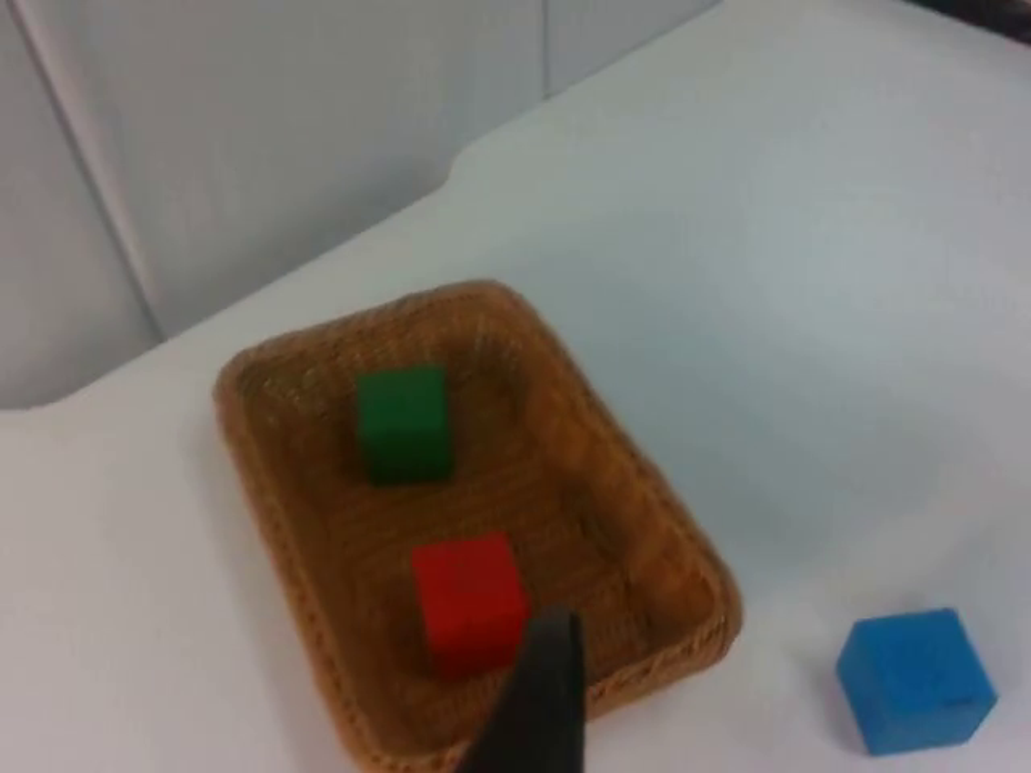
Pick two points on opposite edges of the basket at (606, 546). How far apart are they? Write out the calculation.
Actual size ~ 19.2 cm
Edge pixels: (283, 585), (637, 450)
Size in pixels = sqrt((637 - 283)**2 + (585 - 450)**2) = 379 px
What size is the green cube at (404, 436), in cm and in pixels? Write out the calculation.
Actual size ~ 6.6 cm
Edge pixels: (397, 370), (409, 482)
Size in pixels = sqrt((409 - 397)**2 + (482 - 370)**2) = 113 px
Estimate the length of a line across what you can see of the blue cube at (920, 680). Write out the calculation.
Actual size ~ 6.4 cm
Edge pixels: (845, 691), (982, 671)
Size in pixels = sqrt((982 - 845)**2 + (691 - 671)**2) = 138 px
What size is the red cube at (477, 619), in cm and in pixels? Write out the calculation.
Actual size ~ 6.3 cm
Edge pixels: (462, 541), (487, 668)
Size in pixels = sqrt((487 - 462)**2 + (668 - 541)**2) = 129 px
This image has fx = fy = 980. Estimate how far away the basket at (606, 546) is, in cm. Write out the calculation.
Distance = focal length * actual size / size in pixels = 980 * 19.2 / 379 = 49.6 cm
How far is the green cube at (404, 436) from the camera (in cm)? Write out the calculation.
Distance = focal length * actual size / size in pixels = 980 * 6.6 / 113 = 57.2 cm
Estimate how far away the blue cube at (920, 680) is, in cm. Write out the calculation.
Distance = focal length * actual size / size in pixels = 980 * 6.4 / 138 = 45.4 cm
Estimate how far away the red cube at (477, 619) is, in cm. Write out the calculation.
Distance = focal length * actual size / size in pixels = 980 * 6.3 / 129 = 47.9 cm
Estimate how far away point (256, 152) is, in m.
0.689
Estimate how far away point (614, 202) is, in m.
0.781
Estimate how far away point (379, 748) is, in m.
0.417
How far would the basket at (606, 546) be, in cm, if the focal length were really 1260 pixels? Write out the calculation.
Distance = focal length * actual size / size in pixels = 1260 * 19.2 / 379 = 63.8 cm
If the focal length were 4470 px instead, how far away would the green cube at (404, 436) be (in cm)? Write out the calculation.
Distance = focal length * actual size / size in pixels = 4470 * 6.6 / 113 = 261.1 cm
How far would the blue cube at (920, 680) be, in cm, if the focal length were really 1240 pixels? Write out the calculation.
Distance = focal length * actual size / size in pixels = 1240 * 6.4 / 138 = 57.5 cm
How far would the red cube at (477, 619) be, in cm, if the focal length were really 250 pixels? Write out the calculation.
Distance = focal length * actual size / size in pixels = 250 * 6.3 / 129 = 12.2 cm
